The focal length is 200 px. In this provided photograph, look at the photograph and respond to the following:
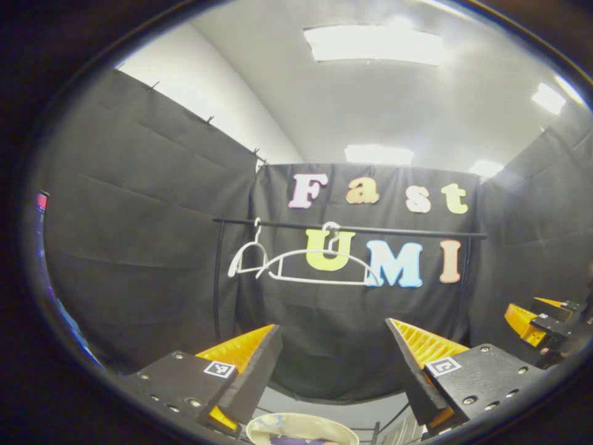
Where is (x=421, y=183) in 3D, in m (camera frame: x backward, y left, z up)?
(-0.989, -0.740, 0.270)

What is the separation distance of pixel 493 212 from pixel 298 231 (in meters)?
1.234

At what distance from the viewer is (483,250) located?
65.6 centimetres

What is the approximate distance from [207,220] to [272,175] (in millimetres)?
632

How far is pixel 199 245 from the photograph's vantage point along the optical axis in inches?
46.26

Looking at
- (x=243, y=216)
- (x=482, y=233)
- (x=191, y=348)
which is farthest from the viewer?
(x=243, y=216)

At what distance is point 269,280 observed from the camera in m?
1.247

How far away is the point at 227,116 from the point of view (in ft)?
4.774

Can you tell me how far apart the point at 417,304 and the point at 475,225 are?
589mm

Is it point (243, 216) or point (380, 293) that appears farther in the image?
point (243, 216)

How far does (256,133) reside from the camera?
184.6 cm

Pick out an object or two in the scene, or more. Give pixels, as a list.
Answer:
- black rail (399, 232)

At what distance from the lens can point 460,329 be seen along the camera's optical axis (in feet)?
1.912

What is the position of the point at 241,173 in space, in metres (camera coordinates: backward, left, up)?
(-1.573, 0.474, 0.464)

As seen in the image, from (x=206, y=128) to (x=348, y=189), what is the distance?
1.187 m

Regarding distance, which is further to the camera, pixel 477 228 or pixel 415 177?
pixel 415 177

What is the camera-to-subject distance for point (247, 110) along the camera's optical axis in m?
1.691

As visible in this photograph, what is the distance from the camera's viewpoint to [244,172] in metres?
1.601
